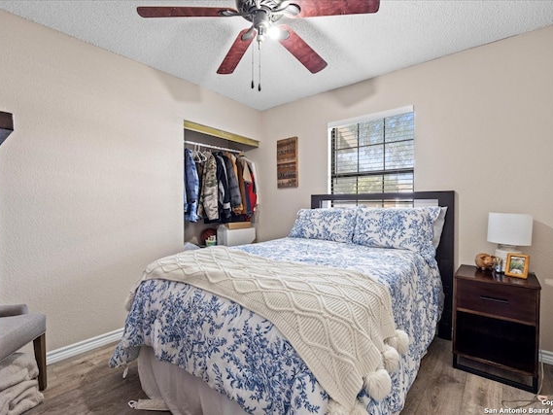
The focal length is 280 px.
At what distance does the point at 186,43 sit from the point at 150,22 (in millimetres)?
304

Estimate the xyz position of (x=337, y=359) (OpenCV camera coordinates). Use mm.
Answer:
(214, 527, 969)

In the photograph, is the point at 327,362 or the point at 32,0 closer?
the point at 327,362

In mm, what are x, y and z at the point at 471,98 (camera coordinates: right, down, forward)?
(1660, -923, 2327)

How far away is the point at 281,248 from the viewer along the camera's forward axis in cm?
225

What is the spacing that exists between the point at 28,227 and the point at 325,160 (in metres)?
2.72

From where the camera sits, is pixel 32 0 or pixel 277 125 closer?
pixel 32 0

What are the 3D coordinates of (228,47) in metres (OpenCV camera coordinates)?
(-0.40, -1.36, 2.40)

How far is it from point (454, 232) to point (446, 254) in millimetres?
198

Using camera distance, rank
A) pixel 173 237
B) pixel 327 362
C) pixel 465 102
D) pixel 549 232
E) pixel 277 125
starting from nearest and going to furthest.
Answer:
pixel 327 362 → pixel 549 232 → pixel 465 102 → pixel 173 237 → pixel 277 125

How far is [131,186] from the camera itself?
2610mm

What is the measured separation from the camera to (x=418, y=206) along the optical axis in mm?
2630

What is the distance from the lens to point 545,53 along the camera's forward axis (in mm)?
2018

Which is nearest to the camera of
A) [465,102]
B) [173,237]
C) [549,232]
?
[549,232]

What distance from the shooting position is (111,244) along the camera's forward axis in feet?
8.13

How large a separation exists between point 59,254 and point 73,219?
278 millimetres

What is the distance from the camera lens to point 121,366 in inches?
80.7

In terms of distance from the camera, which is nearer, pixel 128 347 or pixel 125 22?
pixel 128 347

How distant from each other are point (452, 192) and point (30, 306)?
341 centimetres

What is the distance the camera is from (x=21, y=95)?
2.04m

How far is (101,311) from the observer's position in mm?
2415

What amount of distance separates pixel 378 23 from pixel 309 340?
7.18 ft

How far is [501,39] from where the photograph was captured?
219cm
